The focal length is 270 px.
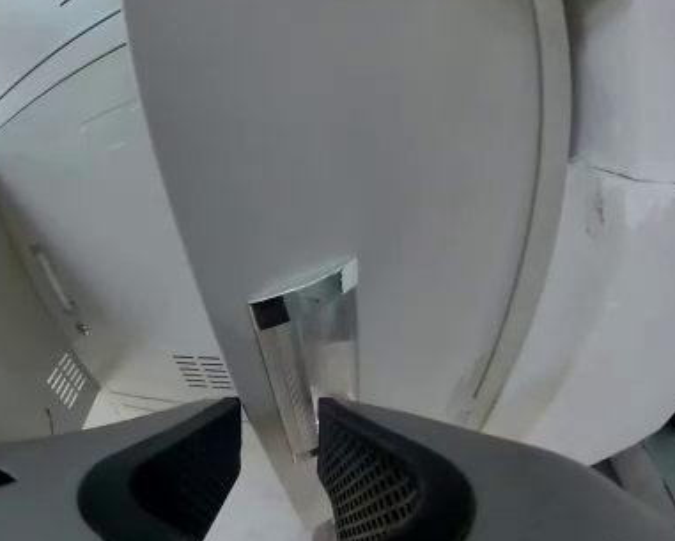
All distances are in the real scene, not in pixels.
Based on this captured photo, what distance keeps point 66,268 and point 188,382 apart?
0.21 meters

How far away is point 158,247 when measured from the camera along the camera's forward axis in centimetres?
21.2

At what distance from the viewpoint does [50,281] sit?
8.92 inches

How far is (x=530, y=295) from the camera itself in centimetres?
23.6

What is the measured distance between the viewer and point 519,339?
26.3cm

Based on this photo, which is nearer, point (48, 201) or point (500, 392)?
point (48, 201)

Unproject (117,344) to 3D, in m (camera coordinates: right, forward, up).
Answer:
(-0.288, 0.277, -0.103)

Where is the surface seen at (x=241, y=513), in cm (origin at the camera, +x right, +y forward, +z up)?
(-21.8, 51.9, -62.9)

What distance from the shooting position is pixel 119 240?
207 mm

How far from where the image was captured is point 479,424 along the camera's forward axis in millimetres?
353

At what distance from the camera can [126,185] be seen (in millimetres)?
183

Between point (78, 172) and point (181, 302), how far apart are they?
0.546 ft

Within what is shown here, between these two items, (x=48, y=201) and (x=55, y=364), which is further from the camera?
(x=55, y=364)

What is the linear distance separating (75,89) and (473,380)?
504 mm

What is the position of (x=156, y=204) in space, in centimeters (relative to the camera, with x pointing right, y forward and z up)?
(-15.4, 19.3, 5.7)

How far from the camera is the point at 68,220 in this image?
192 millimetres

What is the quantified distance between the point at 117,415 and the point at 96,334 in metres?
0.24

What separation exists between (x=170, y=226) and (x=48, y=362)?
316 mm

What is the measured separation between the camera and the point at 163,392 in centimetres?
32.3

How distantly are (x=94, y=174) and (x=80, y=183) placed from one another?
0.02 meters
